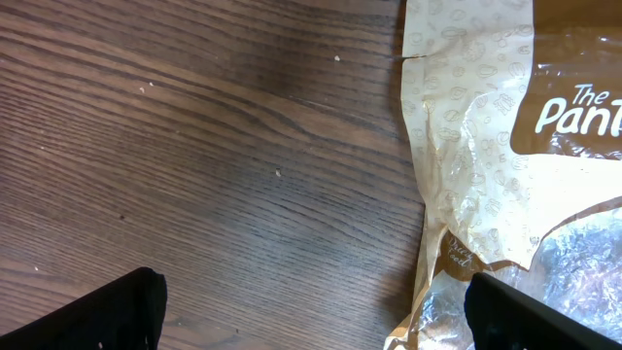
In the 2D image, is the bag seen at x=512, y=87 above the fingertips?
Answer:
yes
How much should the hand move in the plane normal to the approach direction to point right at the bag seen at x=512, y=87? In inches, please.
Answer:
right 2.9, then up 2.0
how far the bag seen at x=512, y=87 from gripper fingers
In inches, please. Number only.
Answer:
3.9
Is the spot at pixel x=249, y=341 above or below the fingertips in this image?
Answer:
below
